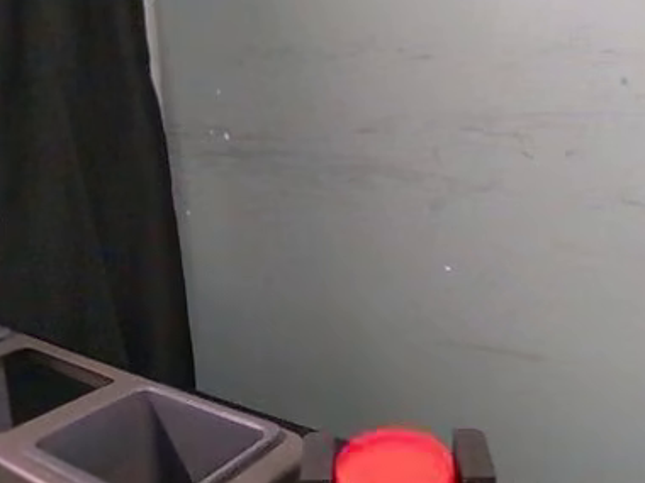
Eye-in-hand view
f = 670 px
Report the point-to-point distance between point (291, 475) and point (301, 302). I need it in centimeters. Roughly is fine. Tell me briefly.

Close to 71 centimeters.

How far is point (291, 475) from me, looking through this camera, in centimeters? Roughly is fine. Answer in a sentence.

Point (291, 475) sits about 20 centimeters away.

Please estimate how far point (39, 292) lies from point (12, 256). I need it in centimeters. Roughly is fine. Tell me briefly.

Just about 7 centimeters.

